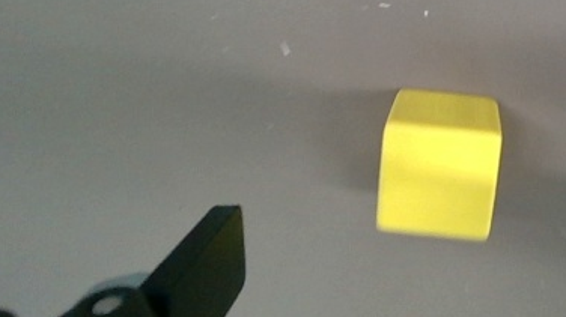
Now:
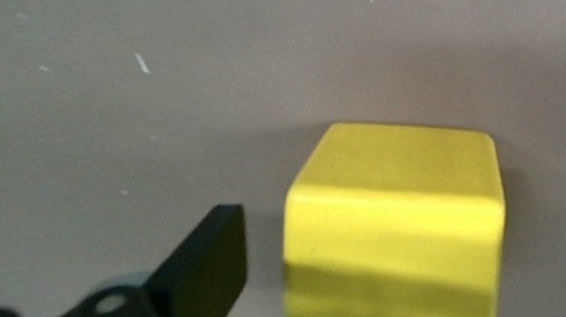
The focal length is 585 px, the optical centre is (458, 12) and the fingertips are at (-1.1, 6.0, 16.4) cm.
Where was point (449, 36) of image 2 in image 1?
[474, 38]
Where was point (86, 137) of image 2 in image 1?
[248, 93]
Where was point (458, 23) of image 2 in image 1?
[480, 30]
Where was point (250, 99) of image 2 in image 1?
[350, 73]
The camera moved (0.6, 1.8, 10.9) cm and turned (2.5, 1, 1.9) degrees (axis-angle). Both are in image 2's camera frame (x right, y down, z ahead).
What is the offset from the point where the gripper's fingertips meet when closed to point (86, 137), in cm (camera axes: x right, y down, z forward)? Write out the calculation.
In image 1: (248, 93)
Lens distortion: small
Corrected for the turn = (248, 93) rotated by (-2.5, -1, -1.9) degrees = (238, 127)
Shift in x = 238 − 86 = 152 px
Pixels from centre = 238 − 458 = -220 px
Depth = (focal length × move right − pixels from centre × move ahead) ÷ shift = (585 × 0.6 − (-220) × 10.9) ÷ 152 = (351 − (-2398)) ÷ 152 = 2749 ÷ 152 = 18.1 cm
Right of the camera ≈ -11.7 cm
Down from the camera ≈ 3.9 cm
Offset = (right, down, depth) − fingertips = (-11.7, 3.9, 18.1) − (-1.1, 6.0, 16.4) = (-10.6, -2.1, 1.7) cm
If I closed now, would that point be between the fingertips? no
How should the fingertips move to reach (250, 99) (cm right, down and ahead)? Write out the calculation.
In image 1: (350, 73)
Lens distortion: small
Corrected for the turn = (350, 73) rotated by (-2.5, -1, -1.9) degrees = (341, 103)
Shift in x = 341 − 250 = 91 px
Pixels from centre = 341 − 458 = -117 px
Depth = (focal length × move right − pixels from centre × move ahead) ÷ shift = (585 × 0.6 − (-117) × 10.9) ÷ 91 = (351 − (-1275.3)) ÷ 91 = 1626.3 ÷ 91 = 17.9 cm
Right of the camera = (x − centre x) × depth ÷ focal length = (250 − 458) × 17.9 ÷ 585 = -6.4 cm
Down from the camera = (y − centre y) × depth ÷ focal length = (99 − 12) × 17.9 ÷ 585 = 2.7 cm
Offset = (right, down, depth) − fingertips = (-6.4, 2.7, 17.9) − (-1.1, 6.0, 16.4) = (-5.3, -3.3, 1.5) cm
If I closed now, would that point be between the fingertips? no
